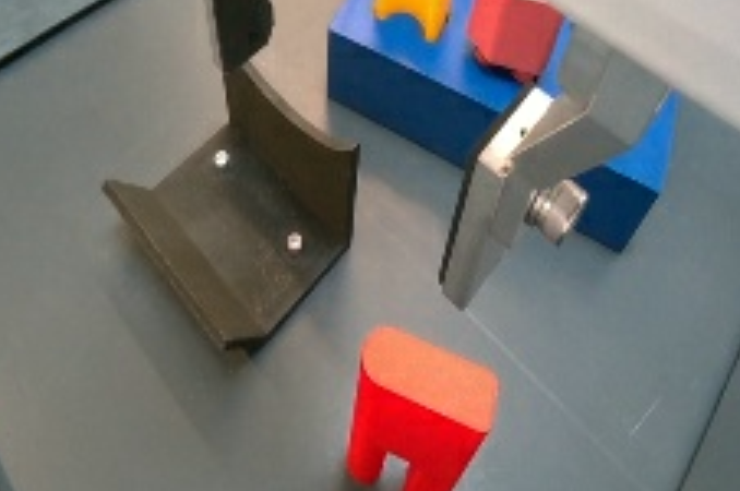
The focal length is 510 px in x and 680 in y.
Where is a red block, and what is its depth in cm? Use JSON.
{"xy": [420, 404], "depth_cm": 19.2}
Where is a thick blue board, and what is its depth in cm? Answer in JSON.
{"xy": [437, 96], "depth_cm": 34.9}
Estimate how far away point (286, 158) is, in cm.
33.9
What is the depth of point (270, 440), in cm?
28.7
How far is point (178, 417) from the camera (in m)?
0.292
